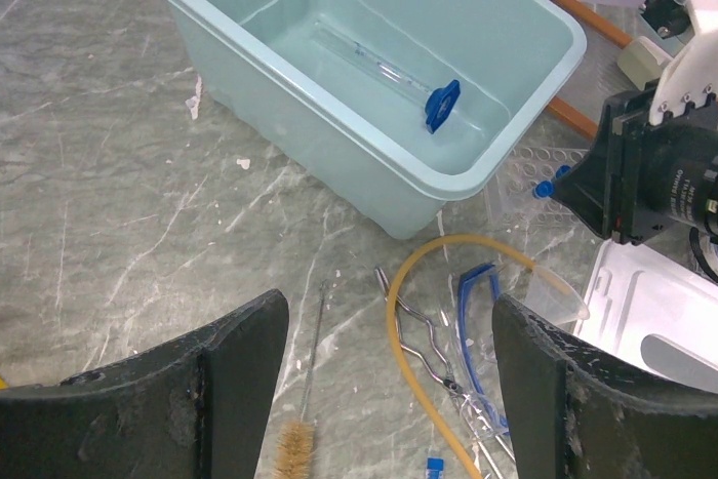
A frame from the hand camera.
Q1. Would telling the robot to swing its gripper rightward in the camera frame send it away from it or toward it, with respect to the amber rubber tubing @ (457, 238)?
A1. Toward it

Q2. Trimming the image upward from its lower edge, which of the brush @ (291, 469) or the amber rubber tubing @ (457, 238) is the last to be trimmed off?
A2. The amber rubber tubing

Q3. If someone blew on the pale teal plastic tub @ (506, 45) from the side facing away from the middle of the photo, which way would it drift in the image, left or right?
A3. Left

